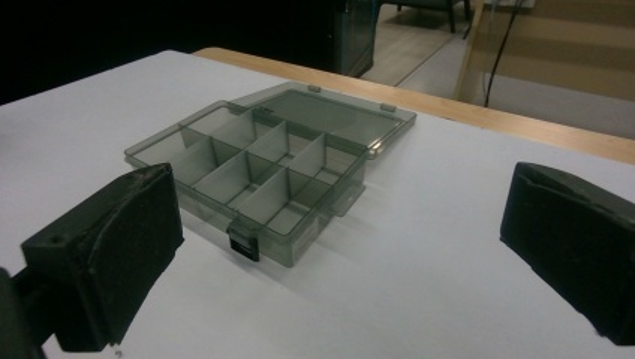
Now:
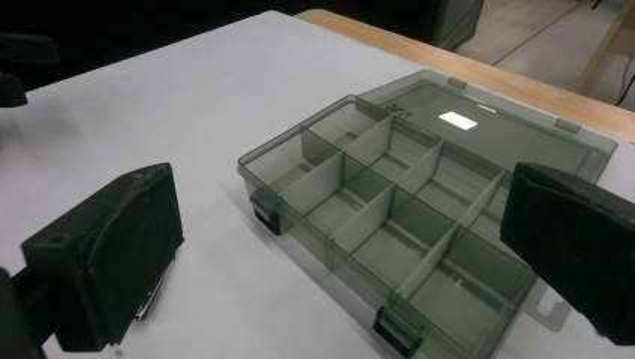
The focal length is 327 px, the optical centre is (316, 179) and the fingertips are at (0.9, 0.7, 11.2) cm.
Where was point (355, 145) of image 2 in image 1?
[221, 132]
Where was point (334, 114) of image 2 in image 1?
[209, 115]
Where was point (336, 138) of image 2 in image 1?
[210, 131]
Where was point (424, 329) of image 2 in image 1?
[257, 230]
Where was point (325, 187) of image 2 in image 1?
[200, 167]
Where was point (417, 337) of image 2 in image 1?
[251, 236]
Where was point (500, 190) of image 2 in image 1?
[329, 150]
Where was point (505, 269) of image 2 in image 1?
[318, 193]
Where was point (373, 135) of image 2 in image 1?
[236, 124]
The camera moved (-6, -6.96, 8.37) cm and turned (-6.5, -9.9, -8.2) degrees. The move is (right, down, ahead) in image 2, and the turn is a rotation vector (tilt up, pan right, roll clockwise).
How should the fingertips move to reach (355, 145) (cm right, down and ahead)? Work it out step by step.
In image 1: (221, 132)
Lens distortion: small
With the camera's turn undone = (221, 132) rotated by (6.5, 9.9, 8.2) degrees = (288, 86)
Disparity in x = 288 - 355 = -67 px
Pixels from centre = 288 - 316 = -28 px
Depth = (focal length × move right - pixels from centre × move ahead) / disparity = (327 × (-6) - (-28) × 8.37) / (-67) = (-1962 - (-234.36)) / (-67) = -1727.64 / (-67) = 25.8 cm
Right of the camera = (x - centre x) × depth / focal length = (355 - 316) × 25.8 / 327 = 3.1 cm
Down from the camera = (y - centre y) × depth / focal length = (145 - 179) × 25.8 / 327 = -2.7 cm
From the fingertips = (right, down, depth) - fingertips = (3.1, -2.7, 25.8) - (0.9, 0.7, 11.2) = (2.2, -3.4, 14.6) cm
Is that point where the fingertips would close? no
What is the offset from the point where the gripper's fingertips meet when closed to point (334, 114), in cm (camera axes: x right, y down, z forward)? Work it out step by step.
In image 1: (209, 115)
Lens distortion: small
With the camera's turn undone = (209, 115) rotated by (6.5, 9.9, 8.2) degrees = (279, 68)
Disparity in x = 279 - 334 = -55 px
Pixels from centre = 279 - 316 = -37 px
Depth = (focal length × move right - pixels from centre × move ahead) / disparity = (327 × (-6) - (-37) × 8.37) / (-55) = (-1962 - (-309.69)) / (-55) = -1652.31 / (-55) = 30.0 cm
Right of the camera = (x - centre x) × depth / focal length = (334 - 316) × 30.0 / 327 = 1.7 cm
Down from the camera = (y - centre y) × depth / focal length = (114 - 179) × 30.0 / 327 = -6.0 cm
From the fingertips = (right, down, depth) - fingertips = (1.7, -6.0, 30.0) - (0.9, 0.7, 11.2) = (0.8, -6.7, 18.8) cm
Is that point where the fingertips would close? no
